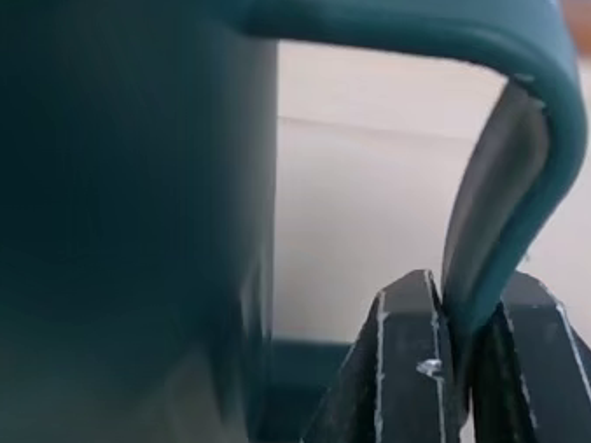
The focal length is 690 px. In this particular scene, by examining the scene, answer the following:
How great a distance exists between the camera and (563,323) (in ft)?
0.230

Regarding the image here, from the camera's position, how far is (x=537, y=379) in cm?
6.5

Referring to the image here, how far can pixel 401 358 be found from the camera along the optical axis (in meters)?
0.069

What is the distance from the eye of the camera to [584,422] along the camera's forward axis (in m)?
0.062

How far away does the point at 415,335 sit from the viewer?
71mm

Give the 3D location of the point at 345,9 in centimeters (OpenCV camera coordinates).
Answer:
(0.4, -1.8, 5.8)

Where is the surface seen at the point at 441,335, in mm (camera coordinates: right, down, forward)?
(15, 12, 72)

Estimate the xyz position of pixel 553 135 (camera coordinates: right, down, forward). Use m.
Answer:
(0.023, -0.008, 0.060)

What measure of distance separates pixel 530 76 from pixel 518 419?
0.032m

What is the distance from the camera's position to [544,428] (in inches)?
2.42

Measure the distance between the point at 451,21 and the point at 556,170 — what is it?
0.017 meters

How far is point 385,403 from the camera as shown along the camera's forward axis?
0.065m

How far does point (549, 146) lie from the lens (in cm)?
6.0

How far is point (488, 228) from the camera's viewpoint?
0.070 metres
